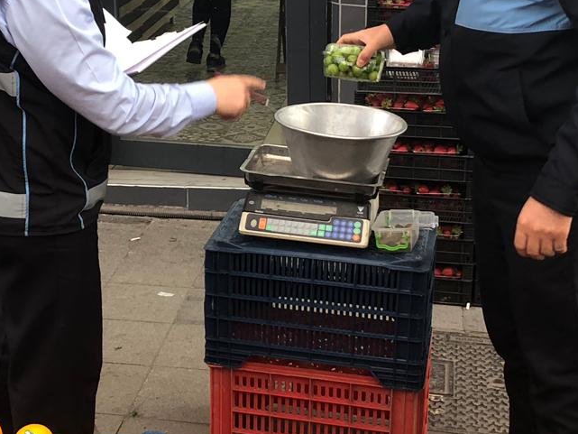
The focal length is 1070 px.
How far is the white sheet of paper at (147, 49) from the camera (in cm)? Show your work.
Opposite edges: (103, 14), (203, 27)
True size ≈ 29.1 cm
Size in the image = √((203 − 103)² + (27 − 14)²) = 101 px
Distance = focal length × true size / size in the image = 1070 × 29.1 / 101 = 308.3 cm
